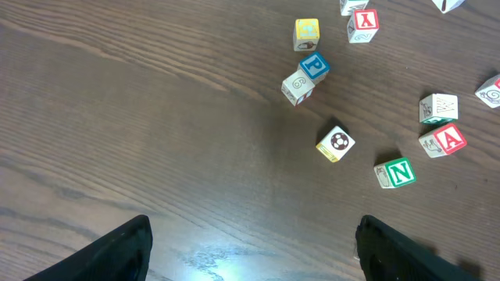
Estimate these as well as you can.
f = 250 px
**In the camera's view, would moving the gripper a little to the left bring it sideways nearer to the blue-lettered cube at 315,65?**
no

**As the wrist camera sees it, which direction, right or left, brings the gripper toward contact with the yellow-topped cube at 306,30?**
right

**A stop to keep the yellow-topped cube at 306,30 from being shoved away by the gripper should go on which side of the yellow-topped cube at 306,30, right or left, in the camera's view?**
right

